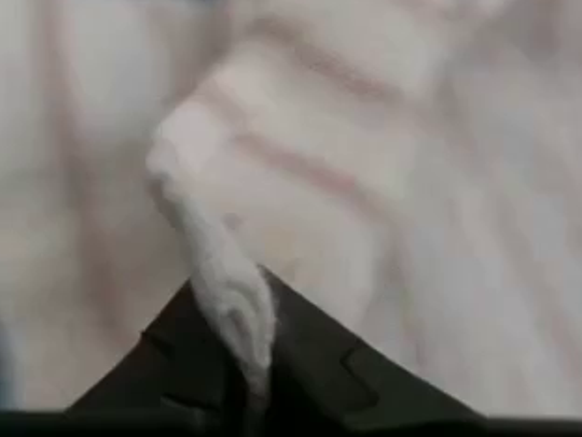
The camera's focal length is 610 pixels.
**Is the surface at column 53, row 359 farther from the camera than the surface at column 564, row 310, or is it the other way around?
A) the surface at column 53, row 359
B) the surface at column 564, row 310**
B) the surface at column 564, row 310

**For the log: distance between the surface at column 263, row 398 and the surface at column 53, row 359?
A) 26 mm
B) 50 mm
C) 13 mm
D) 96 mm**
D) 96 mm

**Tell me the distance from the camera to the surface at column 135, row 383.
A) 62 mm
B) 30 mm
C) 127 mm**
A) 62 mm

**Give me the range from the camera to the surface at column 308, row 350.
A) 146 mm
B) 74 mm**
B) 74 mm

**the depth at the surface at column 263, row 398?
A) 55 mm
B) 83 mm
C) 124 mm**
B) 83 mm

